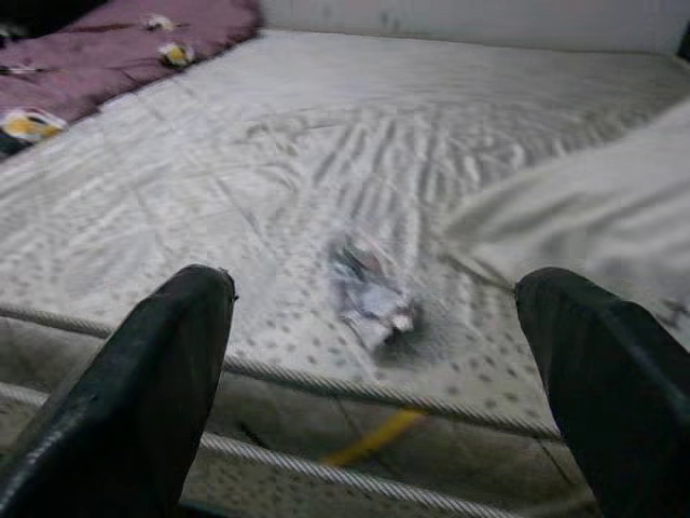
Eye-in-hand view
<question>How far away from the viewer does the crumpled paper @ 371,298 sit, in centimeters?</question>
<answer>36.2 cm</answer>
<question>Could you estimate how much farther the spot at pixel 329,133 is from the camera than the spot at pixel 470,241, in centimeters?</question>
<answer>31.0 cm</answer>
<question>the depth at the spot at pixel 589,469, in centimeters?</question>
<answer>7.6 cm</answer>
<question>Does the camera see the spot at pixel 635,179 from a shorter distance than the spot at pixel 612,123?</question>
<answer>Yep</answer>
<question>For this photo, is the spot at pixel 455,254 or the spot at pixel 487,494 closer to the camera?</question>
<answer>The spot at pixel 487,494</answer>
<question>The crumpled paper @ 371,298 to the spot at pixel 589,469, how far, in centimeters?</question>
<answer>28.7 cm</answer>
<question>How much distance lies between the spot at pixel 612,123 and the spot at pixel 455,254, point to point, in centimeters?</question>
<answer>60.4 cm</answer>
